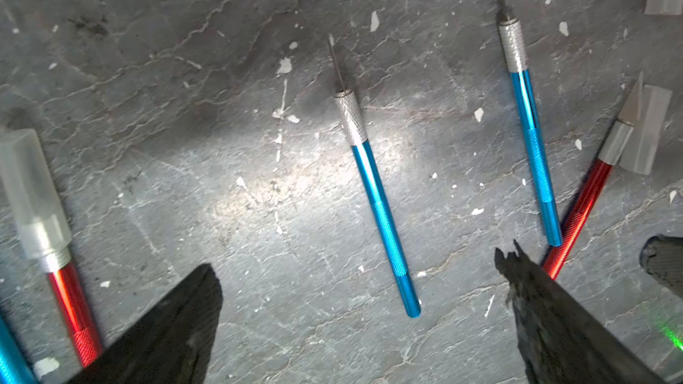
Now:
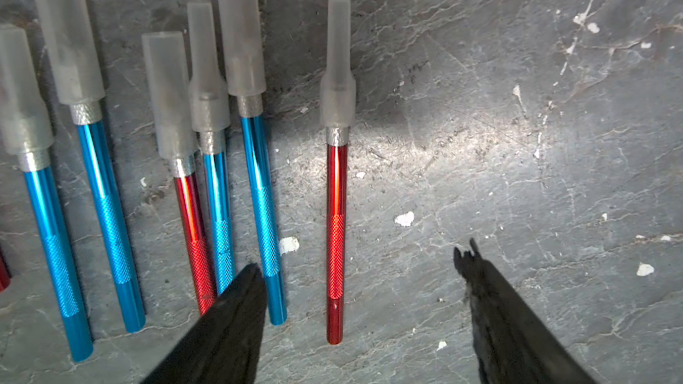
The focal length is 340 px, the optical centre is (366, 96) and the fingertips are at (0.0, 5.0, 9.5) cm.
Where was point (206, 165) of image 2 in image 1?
out of view
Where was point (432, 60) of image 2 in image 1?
[146, 170]
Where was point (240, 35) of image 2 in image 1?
out of view
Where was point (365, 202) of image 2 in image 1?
[119, 308]
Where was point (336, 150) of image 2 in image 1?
[56, 273]
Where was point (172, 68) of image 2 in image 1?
out of view
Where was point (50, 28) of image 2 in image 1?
out of view
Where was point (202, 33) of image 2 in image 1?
out of view
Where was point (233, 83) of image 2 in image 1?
out of view
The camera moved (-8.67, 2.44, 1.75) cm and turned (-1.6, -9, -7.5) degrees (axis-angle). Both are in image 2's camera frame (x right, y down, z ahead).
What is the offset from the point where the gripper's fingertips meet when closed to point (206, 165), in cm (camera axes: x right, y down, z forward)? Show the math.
Match in image 1: out of view, so can't triangulate
Depth ≈ 12.2 cm
Right of the camera ≈ -5.7 cm
Down from the camera ≈ 2.3 cm
Offset = (right, down, depth) - fingertips = (-5.7, 2.3, 12.2) - (0.0, 5.0, 9.5) = (-5.7, -2.7, 2.7) cm
Would closing now pinch that exact spot? no
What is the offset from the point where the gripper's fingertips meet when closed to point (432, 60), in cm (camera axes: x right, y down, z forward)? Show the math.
Match in image 1: (146, 170)
Lens distortion: small
With the camera's turn undone = (146, 170) rotated by (1.6, 9, 7.5) degrees = (210, 131)
Shift in x = 210 - 432 = -222 px
Pixels from centre = 210 - 366 = -156 px
Depth = (focal length · move right - pixels from centre · move ahead) / shift = (340 · (-8.67) - (-156) · 1.75) / (-222) = (-2947.8 - (-273)) / (-222) = -2674.8 / (-222) = 12.0 cm
Right of the camera = (x - centre x) · depth / focal length = (432 - 366) · 12.0 / 340 = 2.3 cm
Down from the camera = (y - centre y) · depth / focal length = (60 - 96) · 12.0 / 340 = -1.3 cm
Offset = (right, down, depth) - fingertips = (2.3, -1.3, 12.0) - (0.0, 5.0, 9.5) = (2.3, -6.3, 2.5) cm
Would closing now pinch that exact spot? no
